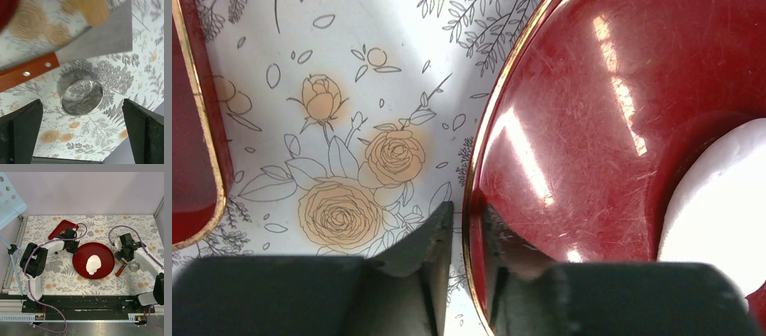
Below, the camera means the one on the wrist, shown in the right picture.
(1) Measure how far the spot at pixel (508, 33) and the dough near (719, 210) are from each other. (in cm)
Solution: 14.2 centimeters
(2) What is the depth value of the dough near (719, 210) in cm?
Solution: 15.6 centimeters
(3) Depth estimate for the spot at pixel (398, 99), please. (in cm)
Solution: 13.3 centimeters
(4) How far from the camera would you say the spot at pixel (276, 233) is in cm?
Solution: 14.5 centimeters
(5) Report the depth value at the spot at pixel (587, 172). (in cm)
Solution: 15.4 centimeters
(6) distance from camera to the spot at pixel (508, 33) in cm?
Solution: 13.0 centimeters
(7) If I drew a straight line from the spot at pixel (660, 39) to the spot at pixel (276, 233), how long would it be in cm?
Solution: 20.4 centimeters
